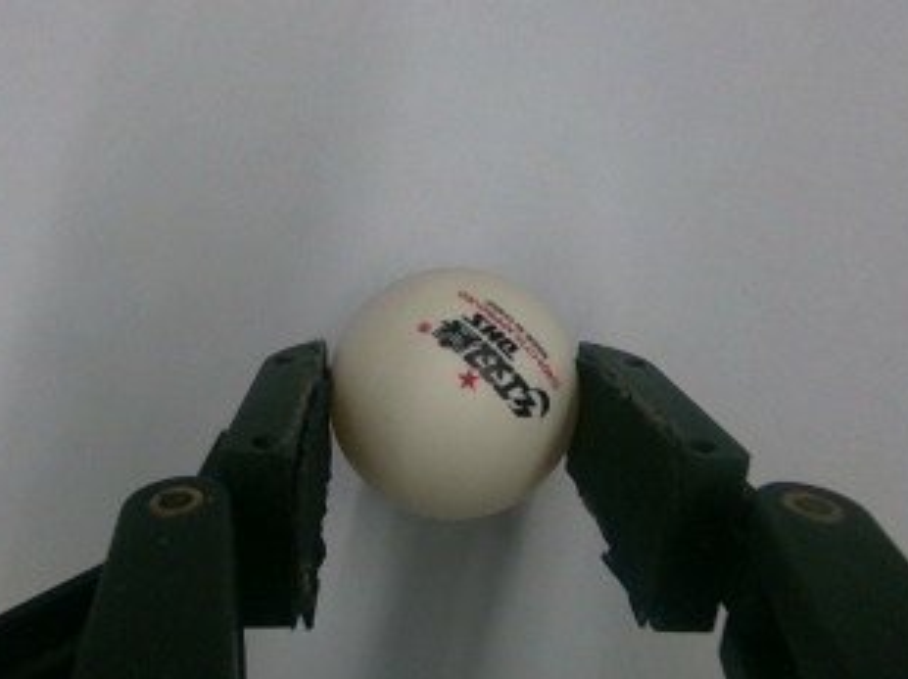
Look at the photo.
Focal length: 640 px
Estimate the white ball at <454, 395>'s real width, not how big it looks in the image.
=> I'd put it at 0.034 metres.
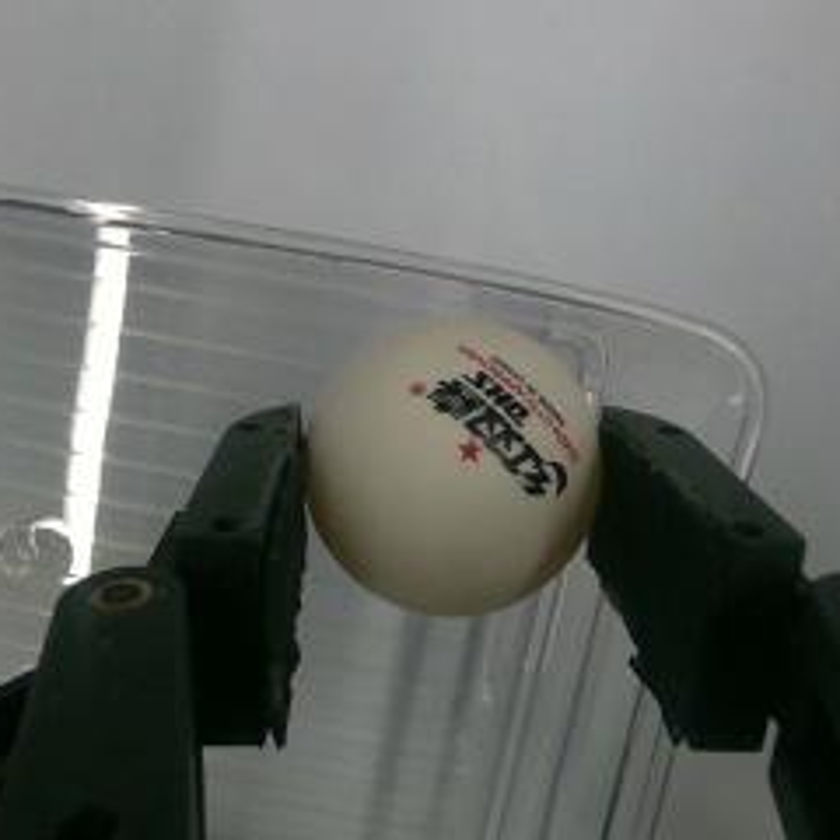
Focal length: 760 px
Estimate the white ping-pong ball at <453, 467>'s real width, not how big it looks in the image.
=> I'd put it at 0.034 metres.
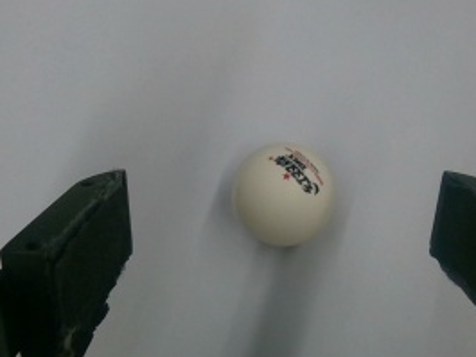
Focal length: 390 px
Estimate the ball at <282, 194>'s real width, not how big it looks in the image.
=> I'd put it at 0.038 metres.
